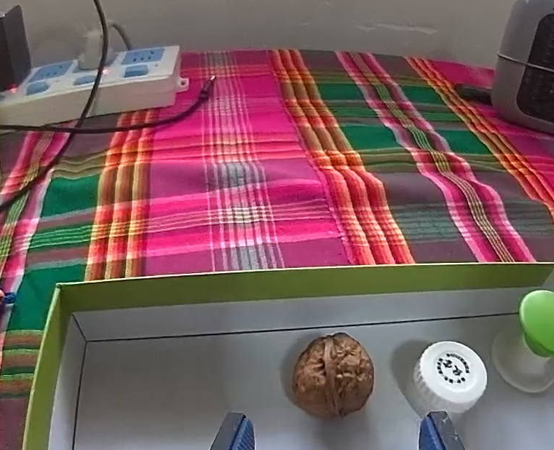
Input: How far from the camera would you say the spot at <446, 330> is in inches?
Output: 7.1 inches.
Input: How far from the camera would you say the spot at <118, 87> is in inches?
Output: 12.2 inches.
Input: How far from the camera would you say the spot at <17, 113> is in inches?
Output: 11.8 inches.
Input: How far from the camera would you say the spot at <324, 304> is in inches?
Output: 6.6 inches.
